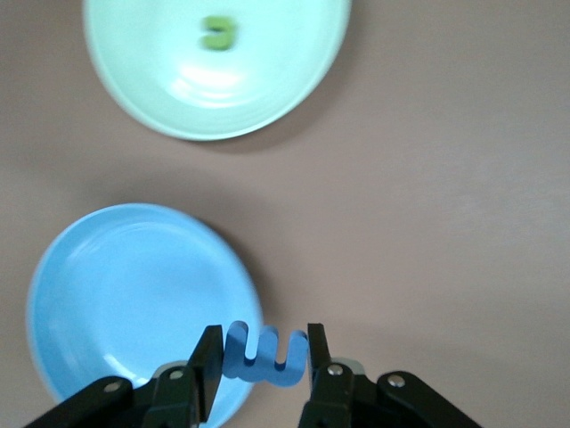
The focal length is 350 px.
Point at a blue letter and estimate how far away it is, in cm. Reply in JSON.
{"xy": [264, 357], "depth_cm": 15.0}
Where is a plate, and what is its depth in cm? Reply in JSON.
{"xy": [266, 97], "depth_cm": 26.5}
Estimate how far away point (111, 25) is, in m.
0.266
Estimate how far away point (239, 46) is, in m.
0.269
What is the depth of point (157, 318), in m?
0.296
